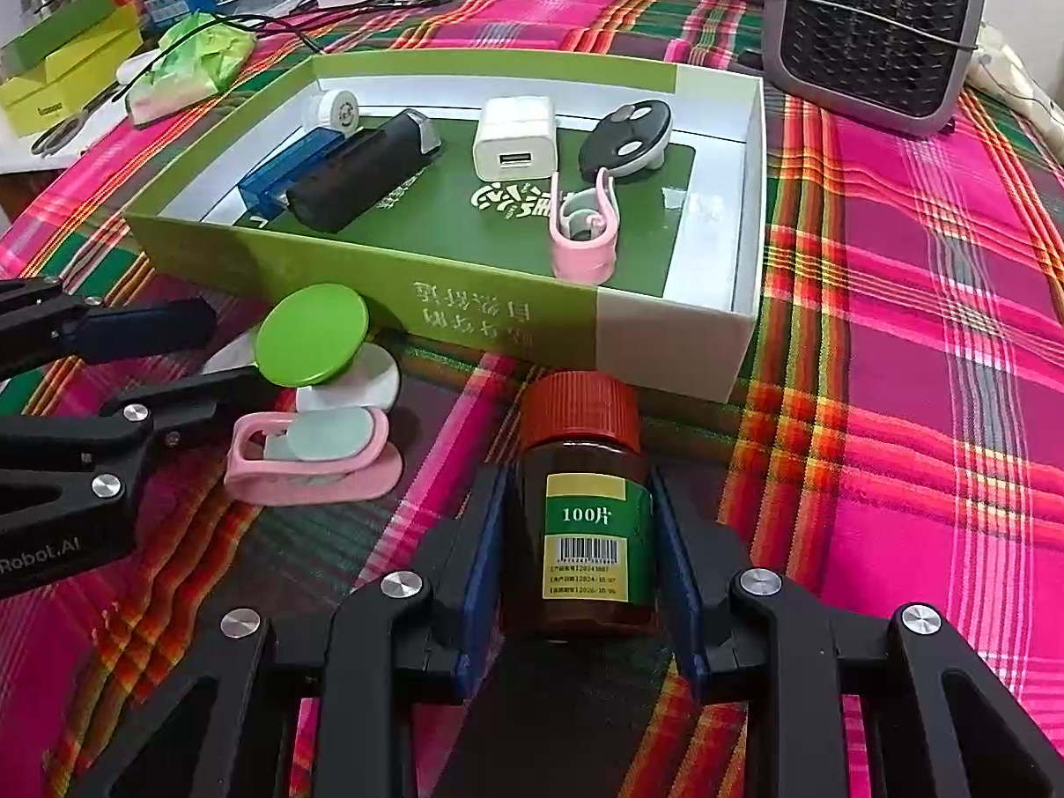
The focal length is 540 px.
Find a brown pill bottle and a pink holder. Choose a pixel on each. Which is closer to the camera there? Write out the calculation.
Brown pill bottle: pixel (579, 543), depth ≈ 9.3 cm
Pink holder: pixel (588, 212), depth ≈ 17.5 cm
Comparison: 9.3 < 17.5
Answer: brown pill bottle
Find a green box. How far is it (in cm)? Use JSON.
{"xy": [682, 339], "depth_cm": 12.7}
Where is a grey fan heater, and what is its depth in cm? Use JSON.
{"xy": [877, 45], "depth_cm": 21.2}
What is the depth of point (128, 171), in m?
0.263
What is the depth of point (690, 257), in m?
0.179
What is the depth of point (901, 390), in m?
0.144
